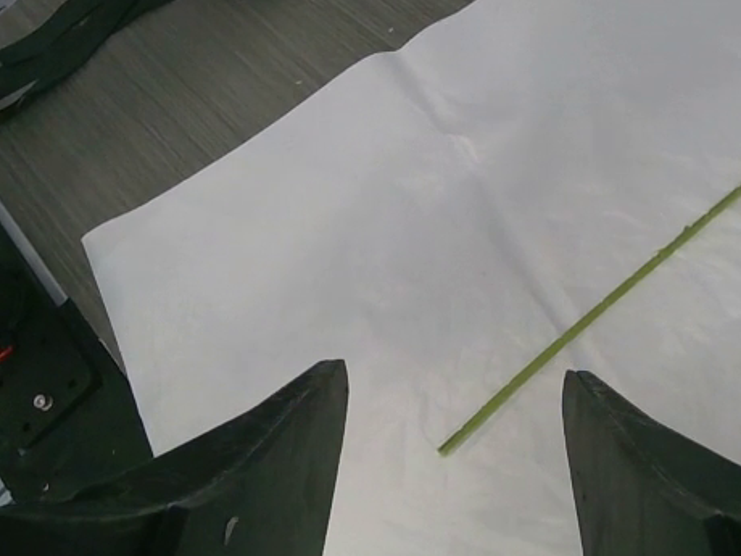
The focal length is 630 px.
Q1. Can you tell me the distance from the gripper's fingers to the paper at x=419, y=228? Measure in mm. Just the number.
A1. 245

